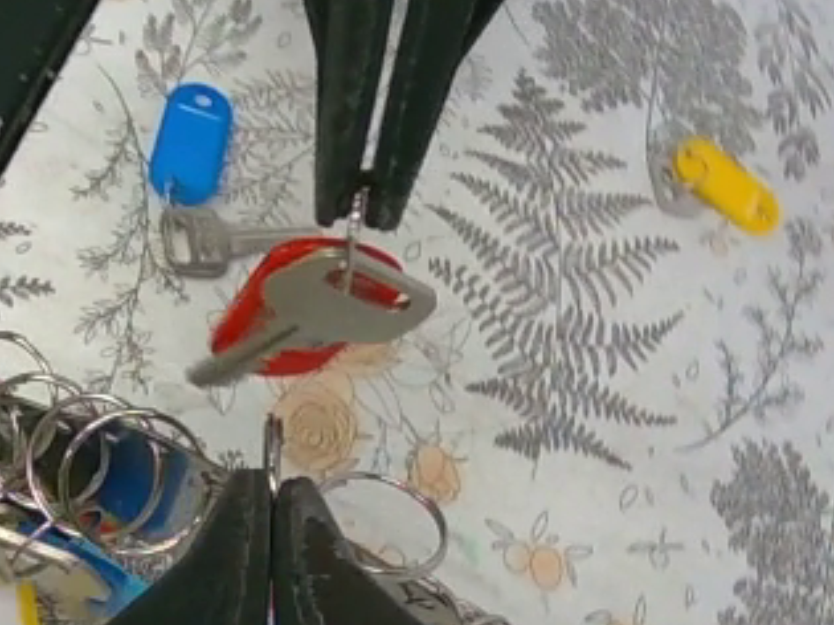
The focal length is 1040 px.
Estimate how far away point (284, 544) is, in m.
0.12
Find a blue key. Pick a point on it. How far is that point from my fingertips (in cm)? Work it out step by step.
Where the fingertips would meet: at (274, 504), depth ≈ 14.9 cm
Blue key: at (191, 149), depth ≈ 32.7 cm
Forward = object depth - fingertip depth = 32.7 - 14.9 = 17.8 cm
Right of the fingertips ≈ -2.7 cm
Down from the fingertips ≈ -8.9 cm
Total distance = √(forward² + right² + down²) = √(17.8² + (-2.7)² + (-8.9)²) = 20.1 cm
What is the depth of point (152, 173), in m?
0.32
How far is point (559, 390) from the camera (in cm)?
33.9
